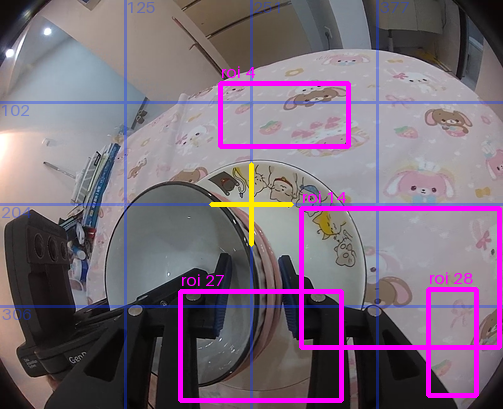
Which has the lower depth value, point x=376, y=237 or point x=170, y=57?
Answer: The nearer to the camera, of point x=376, y=237 and point x=170, y=57, is point x=376, y=237.
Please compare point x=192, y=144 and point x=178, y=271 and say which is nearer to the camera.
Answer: Depth-wise, of point x=192, y=144 and point x=178, y=271, the nearer is point x=178, y=271.
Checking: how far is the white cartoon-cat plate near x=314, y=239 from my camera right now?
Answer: The image puts the white cartoon-cat plate near x=314, y=239 at a depth of 149 mm.
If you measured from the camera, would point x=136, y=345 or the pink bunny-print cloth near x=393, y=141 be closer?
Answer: When point x=136, y=345 and the pink bunny-print cloth near x=393, y=141 are compared by distance to the camera, the closer is point x=136, y=345.
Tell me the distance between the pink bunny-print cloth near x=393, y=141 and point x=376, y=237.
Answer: The pink bunny-print cloth near x=393, y=141 and point x=376, y=237 sit about 113 mm from each other.
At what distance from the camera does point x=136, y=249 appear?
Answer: The camera is separated from point x=136, y=249 by 132 mm.
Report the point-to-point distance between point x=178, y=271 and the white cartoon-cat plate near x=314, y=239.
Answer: Going straight from point x=178, y=271 to the white cartoon-cat plate near x=314, y=239 covers 113 mm.
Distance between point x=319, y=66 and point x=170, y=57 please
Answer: Taking depth into account, point x=319, y=66 and point x=170, y=57 are 1503 mm apart.
